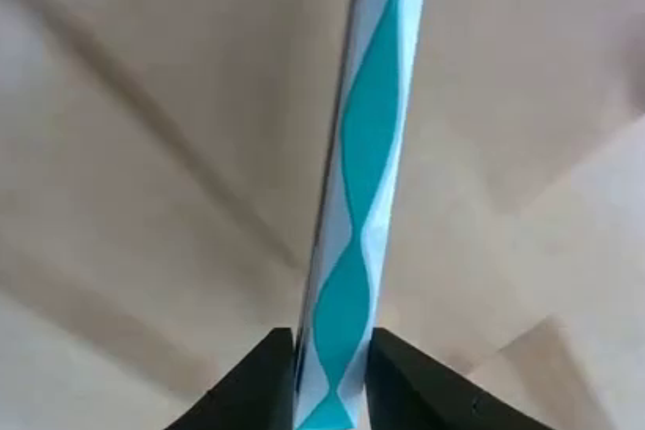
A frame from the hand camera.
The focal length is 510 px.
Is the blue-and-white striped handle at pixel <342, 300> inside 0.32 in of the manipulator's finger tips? No.
